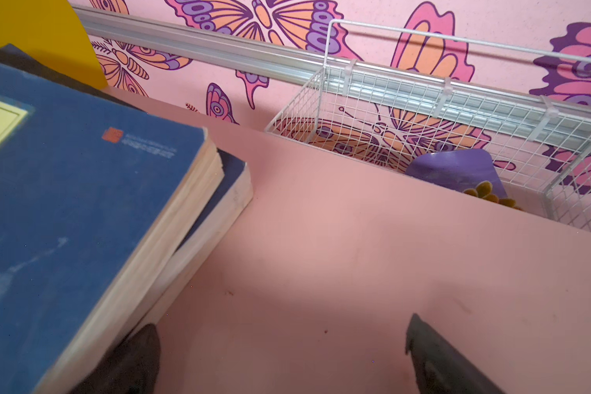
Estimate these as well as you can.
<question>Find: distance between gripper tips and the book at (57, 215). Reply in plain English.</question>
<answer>Around 8.7 cm to the book at (57, 215).</answer>
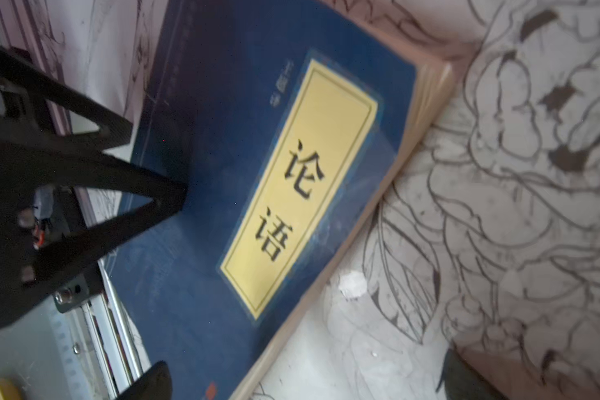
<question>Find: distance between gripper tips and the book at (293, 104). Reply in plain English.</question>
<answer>Around 8.9 cm to the book at (293, 104).</answer>
